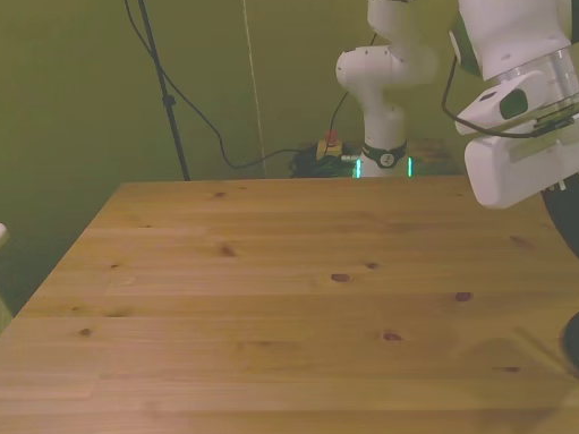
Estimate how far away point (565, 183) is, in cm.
46.3
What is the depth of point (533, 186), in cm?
44.4
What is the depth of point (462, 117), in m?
0.46
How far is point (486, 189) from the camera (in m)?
0.44
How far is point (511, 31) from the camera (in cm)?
42.5
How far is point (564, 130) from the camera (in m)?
0.46
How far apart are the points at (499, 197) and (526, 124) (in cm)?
7.5
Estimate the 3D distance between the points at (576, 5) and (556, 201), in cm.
21.2
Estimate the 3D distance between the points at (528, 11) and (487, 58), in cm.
5.4
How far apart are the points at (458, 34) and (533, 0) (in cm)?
9.6
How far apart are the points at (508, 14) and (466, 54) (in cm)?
8.4
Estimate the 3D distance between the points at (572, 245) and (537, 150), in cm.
12.1
